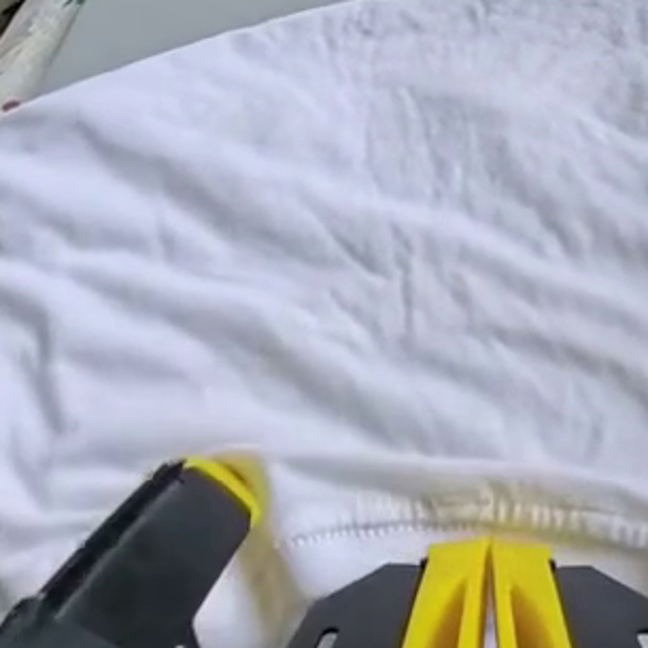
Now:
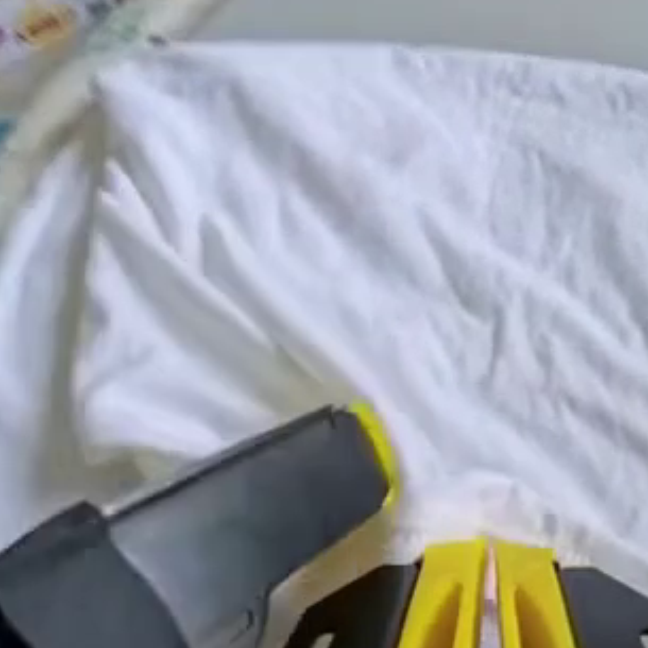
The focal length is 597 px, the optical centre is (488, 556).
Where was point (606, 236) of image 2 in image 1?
[497, 152]
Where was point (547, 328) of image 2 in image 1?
[456, 264]
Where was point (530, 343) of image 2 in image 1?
[442, 285]
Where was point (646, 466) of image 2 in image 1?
[597, 379]
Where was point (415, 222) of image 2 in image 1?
[295, 198]
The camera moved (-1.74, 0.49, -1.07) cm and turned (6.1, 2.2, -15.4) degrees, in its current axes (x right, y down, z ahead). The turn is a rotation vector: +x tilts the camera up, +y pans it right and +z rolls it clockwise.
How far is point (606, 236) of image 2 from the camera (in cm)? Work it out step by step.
In image 1: (497, 152)
Lens distortion: too large to triangulate
Estimated depth ≈ 25.1 cm
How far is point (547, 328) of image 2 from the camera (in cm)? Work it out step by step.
In image 1: (456, 264)
Lens distortion: too large to triangulate
Estimated depth ≈ 23.6 cm
